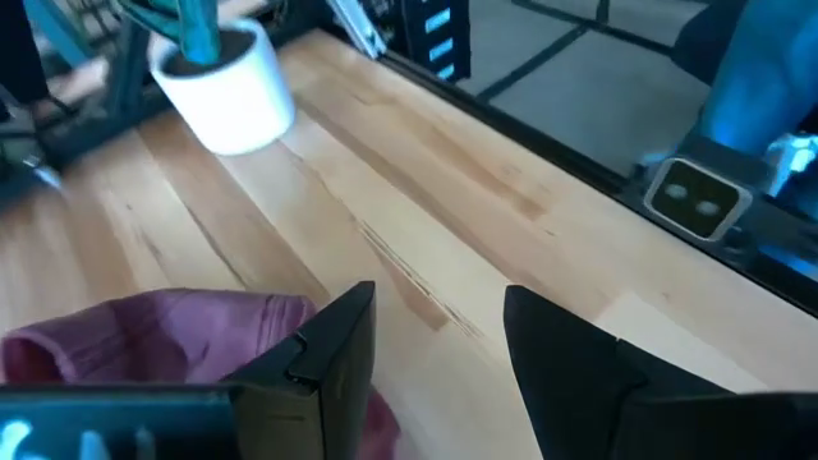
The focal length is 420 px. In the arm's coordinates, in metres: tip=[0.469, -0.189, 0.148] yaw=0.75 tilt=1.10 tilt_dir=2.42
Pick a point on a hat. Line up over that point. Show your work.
Hat: pixel (141, 335)
Going straight down, the gripper lands at: (483, 446)
Offset right in the picture ~ -0.178 m
Offset up in the picture ~ 0.052 m
Picture right, in the arm's axes = (cos(yaw), sin(yaw)) = (cos(0.75), sin(0.75)) = (0.732, 0.682)
Picture up, in the arm's axes = (-sin(yaw), cos(yaw)) = (-0.682, 0.732)
Move = offset right * picture right + offset up * picture up = -0.178 * (0.732, 0.682) + 0.052 * (-0.682, 0.732) = (-0.166, -0.083) m
Goal = tip + move = (0.469, -0.189) + (-0.166, -0.083) = (0.303, -0.272) m
Length of the move = sqrt((-0.166)**2 + (-0.083)**2) = 0.186 m
Lined up already (within 0.02 m)? 0.186 >= 0.02, so no
